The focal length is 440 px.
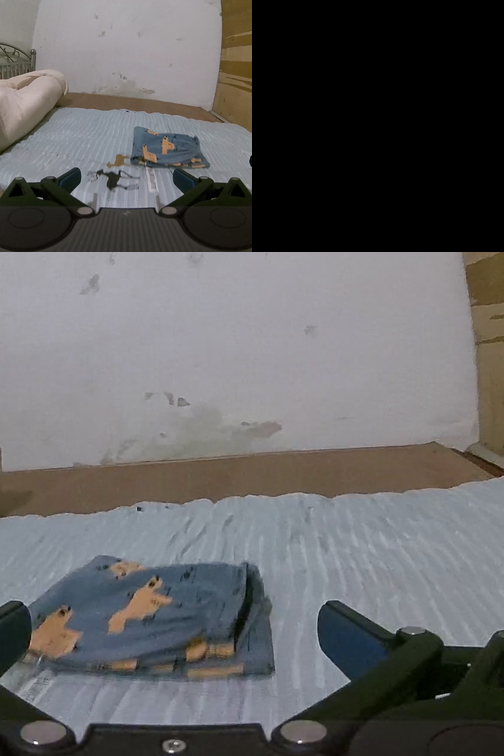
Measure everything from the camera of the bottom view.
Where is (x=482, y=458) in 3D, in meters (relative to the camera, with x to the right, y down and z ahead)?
(0.731, -0.138, 1.266)

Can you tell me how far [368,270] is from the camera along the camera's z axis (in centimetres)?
133.9

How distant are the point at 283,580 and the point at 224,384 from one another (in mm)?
1139

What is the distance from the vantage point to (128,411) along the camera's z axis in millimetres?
1568

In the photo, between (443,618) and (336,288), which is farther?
(336,288)

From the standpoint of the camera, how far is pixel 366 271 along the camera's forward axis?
1341mm

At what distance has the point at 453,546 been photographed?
524 mm

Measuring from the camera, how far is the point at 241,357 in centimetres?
147.3

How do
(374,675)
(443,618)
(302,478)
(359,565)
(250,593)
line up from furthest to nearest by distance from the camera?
1. (302,478)
2. (359,565)
3. (250,593)
4. (443,618)
5. (374,675)

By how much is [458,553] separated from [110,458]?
4.557 feet

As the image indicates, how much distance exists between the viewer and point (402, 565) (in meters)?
0.494

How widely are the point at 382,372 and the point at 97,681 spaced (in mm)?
1385

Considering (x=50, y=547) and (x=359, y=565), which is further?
(x=50, y=547)

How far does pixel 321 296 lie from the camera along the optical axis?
1385mm

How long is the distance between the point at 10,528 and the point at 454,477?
99.1 cm

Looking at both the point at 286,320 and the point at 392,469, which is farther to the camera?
the point at 286,320

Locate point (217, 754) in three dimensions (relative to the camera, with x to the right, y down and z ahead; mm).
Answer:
(-3, 33, 52)

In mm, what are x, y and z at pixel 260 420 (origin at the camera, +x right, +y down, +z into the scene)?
(34, -286, 1533)

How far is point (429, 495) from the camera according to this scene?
0.704m

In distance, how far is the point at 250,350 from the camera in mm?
1464

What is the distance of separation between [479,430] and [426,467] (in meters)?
0.468

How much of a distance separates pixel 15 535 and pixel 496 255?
1.438 m

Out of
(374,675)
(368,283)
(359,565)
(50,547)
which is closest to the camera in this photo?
(374,675)
